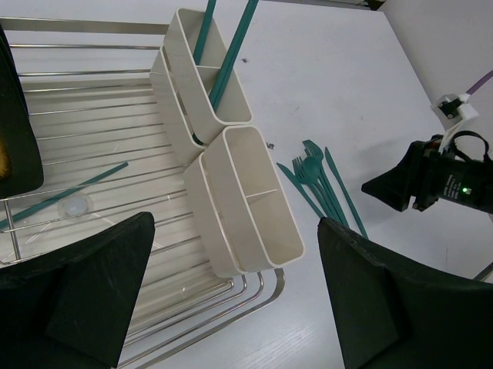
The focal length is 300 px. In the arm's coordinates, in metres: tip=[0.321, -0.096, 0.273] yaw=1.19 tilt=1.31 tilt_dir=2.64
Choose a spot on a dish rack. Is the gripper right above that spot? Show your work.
Dish rack: at (85, 69)
Spot straight below the gripper: (153, 274)
Gap right in the picture ≈ -0.125 m
Gap up in the picture ≈ 0.264 m
Picture right, in the arm's axes = (cos(yaw), sin(yaw)) = (cos(1.19), sin(1.19)) = (0.372, 0.928)
Picture up, in the arm's axes = (-sin(yaw), cos(yaw)) = (-0.928, 0.372)
Move = gap right × picture right + gap up × picture up = -0.125 × (0.372, 0.928) + 0.264 × (-0.928, 0.372) = (-0.291, -0.018) m
New position = tip + move = (0.321, -0.096) + (-0.291, -0.018) = (0.030, -0.114) m
Length of the move = √((-0.291)² + (-0.018)²) = 0.292 m
Lined up (within 0.02 m)? 0.292 ≥ 0.02, so no
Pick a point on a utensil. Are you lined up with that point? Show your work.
Utensil: at (288, 173)
Spot straight below the gripper: (153, 274)
Gap right in the picture ≈ 0.200 m
Gap up in the picture ≈ 0.178 m
Picture right, in the arm's axes = (cos(yaw), sin(yaw)) = (cos(1.19), sin(1.19)) = (0.372, 0.928)
Picture up, in the arm's axes = (-sin(yaw), cos(yaw)) = (-0.928, 0.372)
Move = gap right × picture right + gap up × picture up = 0.200 × (0.372, 0.928) + 0.178 × (-0.928, 0.372) = (-0.091, 0.252) m
New position = tip + move = (0.321, -0.096) + (-0.091, 0.252) = (0.230, 0.156) m
Length of the move = √((-0.091)² + 0.252²) = 0.268 m
Lined up (within 0.02 m)? 0.268 ≥ 0.02, so no
